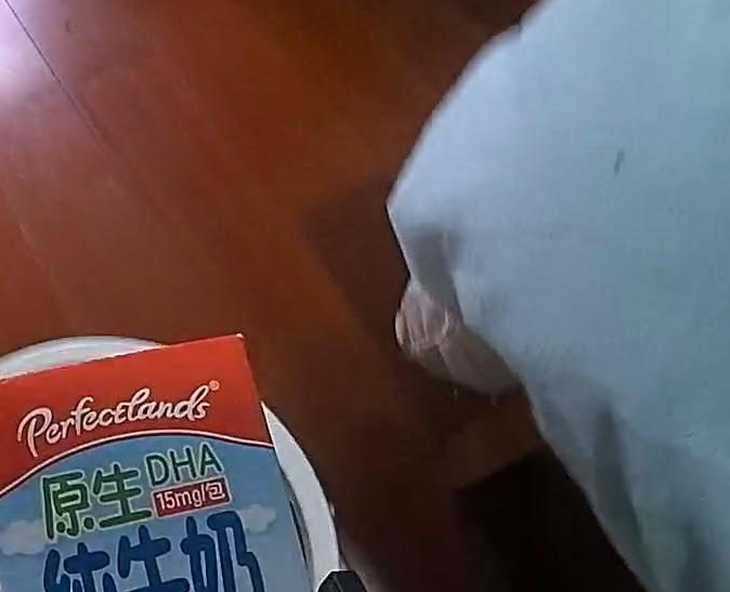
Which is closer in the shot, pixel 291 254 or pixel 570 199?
pixel 570 199

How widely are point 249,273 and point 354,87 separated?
0.854 ft

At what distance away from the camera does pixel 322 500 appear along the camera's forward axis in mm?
301

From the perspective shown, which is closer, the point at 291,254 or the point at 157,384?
the point at 157,384

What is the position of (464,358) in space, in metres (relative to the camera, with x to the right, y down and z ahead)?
(0.047, 0.028, 0.314)

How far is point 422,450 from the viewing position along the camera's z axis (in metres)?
0.589

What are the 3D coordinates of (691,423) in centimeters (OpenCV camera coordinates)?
(6.8, 2.2, 12.4)

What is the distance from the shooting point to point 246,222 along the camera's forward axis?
65.7cm

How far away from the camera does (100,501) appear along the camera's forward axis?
0.092m

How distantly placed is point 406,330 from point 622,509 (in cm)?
26.0

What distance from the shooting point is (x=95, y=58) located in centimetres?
73.0

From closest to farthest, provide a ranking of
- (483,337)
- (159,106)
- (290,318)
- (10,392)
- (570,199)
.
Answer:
1. (10,392)
2. (570,199)
3. (483,337)
4. (290,318)
5. (159,106)

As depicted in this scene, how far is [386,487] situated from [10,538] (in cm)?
51.0

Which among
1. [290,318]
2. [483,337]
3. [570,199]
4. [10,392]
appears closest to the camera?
[10,392]

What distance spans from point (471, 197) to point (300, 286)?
47.1cm

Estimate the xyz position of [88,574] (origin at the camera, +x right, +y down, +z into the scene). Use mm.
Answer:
(-40, 41, 87)

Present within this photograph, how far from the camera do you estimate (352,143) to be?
27.81 inches

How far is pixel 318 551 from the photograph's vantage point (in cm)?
29.1

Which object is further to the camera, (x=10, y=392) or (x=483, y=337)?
(x=483, y=337)

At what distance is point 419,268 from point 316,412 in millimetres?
395

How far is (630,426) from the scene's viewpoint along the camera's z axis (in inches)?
5.32

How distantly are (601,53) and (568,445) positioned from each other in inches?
3.64

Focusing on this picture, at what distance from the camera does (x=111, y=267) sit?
0.623 m
